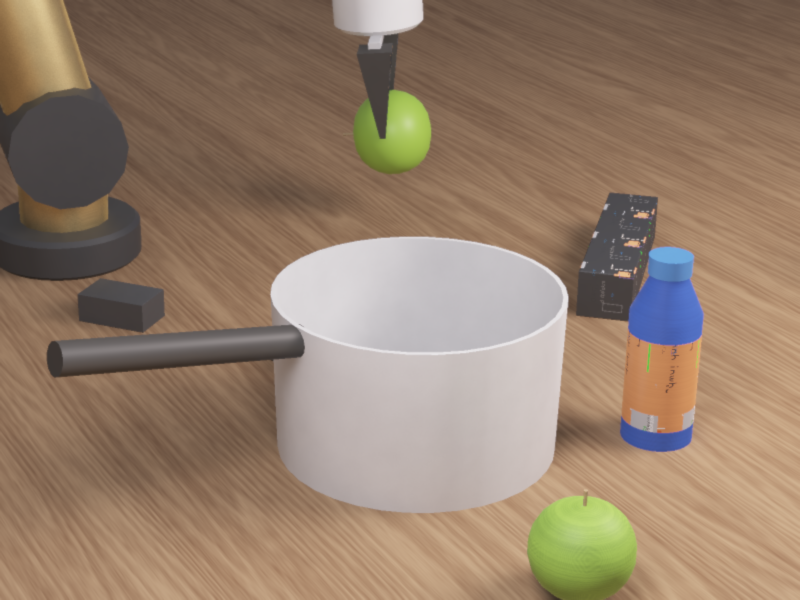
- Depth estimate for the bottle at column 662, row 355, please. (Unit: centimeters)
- That's 113.6 centimetres.
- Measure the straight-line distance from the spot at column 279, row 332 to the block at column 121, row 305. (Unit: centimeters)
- Straight line: 30.6 centimetres.
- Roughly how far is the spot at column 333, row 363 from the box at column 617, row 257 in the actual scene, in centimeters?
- The distance is about 40.5 centimetres.
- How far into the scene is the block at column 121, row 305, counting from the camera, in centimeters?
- I'd estimate 133.0 centimetres.
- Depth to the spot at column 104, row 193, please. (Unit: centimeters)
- The camera is 141.6 centimetres from the spot at column 104, row 193.
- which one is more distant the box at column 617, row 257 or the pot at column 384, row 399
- The box is further away.
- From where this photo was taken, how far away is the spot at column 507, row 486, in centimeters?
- Around 110.0 centimetres.
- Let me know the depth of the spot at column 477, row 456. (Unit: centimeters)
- The depth is 107.6 centimetres.
